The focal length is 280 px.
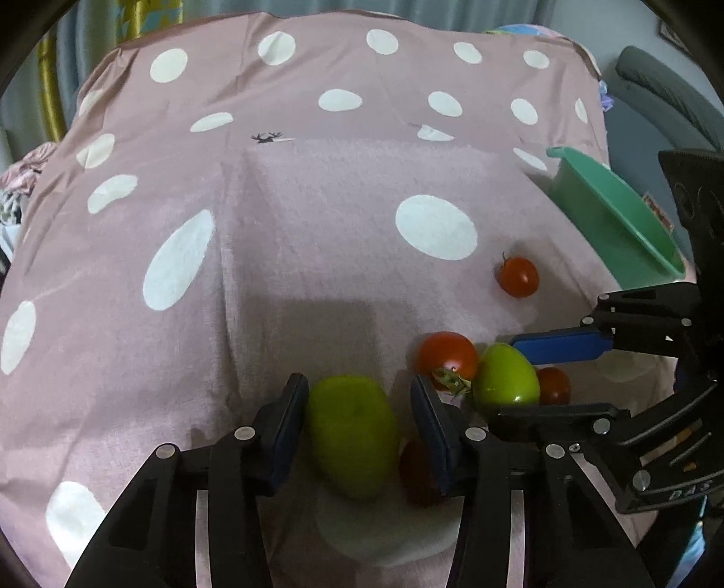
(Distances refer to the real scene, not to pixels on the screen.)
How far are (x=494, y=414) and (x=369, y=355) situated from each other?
0.221 ft

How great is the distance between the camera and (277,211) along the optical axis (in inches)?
7.03

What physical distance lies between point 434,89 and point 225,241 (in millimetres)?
500

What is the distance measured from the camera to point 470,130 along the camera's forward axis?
1.214 feet

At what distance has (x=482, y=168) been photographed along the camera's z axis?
0.242 m

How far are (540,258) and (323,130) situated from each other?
285 millimetres

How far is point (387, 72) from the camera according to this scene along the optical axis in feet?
1.191

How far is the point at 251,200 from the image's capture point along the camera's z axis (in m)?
0.165

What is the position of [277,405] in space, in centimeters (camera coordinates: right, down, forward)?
(-2.9, 3.4, 9.2)

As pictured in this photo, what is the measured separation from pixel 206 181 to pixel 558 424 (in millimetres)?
266

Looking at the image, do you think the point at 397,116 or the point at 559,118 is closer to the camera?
the point at 397,116

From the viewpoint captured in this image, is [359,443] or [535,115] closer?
[359,443]

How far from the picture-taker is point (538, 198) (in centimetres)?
21.4

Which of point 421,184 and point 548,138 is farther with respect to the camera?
point 548,138

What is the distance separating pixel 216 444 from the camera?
0.069 meters

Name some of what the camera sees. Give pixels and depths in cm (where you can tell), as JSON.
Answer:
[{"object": "green bowl", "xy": [611, 213]}, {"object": "grey sofa", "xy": [656, 86]}, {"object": "pink polka-dot cloth", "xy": [281, 253], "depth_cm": 16.2}, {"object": "large yellow-green fruit", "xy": [353, 434], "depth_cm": 8.7}]

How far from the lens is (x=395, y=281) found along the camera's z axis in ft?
0.555

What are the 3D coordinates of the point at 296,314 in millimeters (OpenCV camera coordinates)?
(-33, 3, 145)
